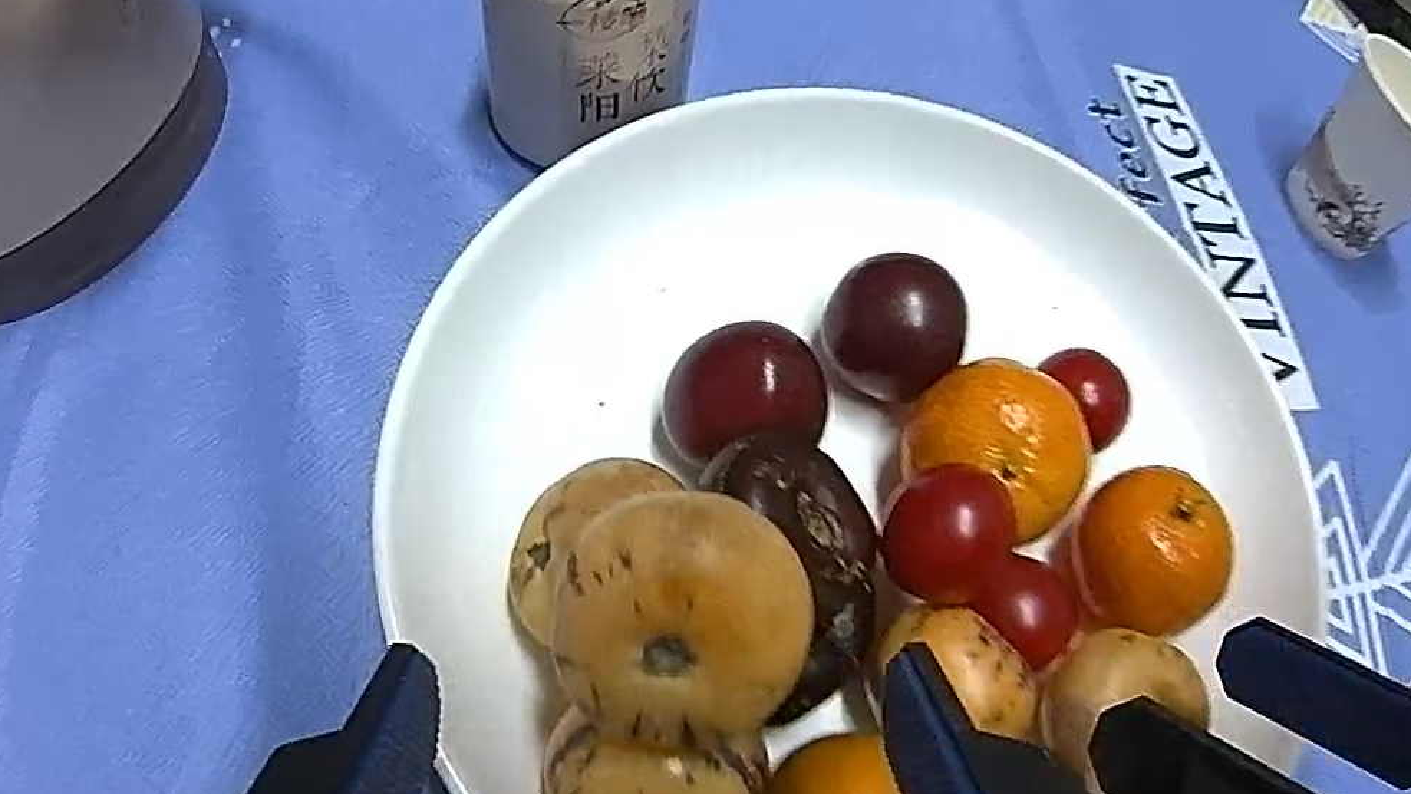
<question>How wide is the small tan round fruit at pixel [678, 595] where the fingers would close on it?
[A] 27 millimetres
[B] 43 millimetres
[C] 17 millimetres</question>
<answer>B</answer>
<question>What's the camera depth reading for the white plate?
[A] 127 millimetres
[B] 510 millimetres
[C] 255 millimetres</question>
<answer>C</answer>
<question>Let me know the depth of the small tan round fruit at pixel [678, 595].
[A] 134 millimetres
[B] 426 millimetres
[C] 197 millimetres
[D] 290 millimetres</question>
<answer>A</answer>
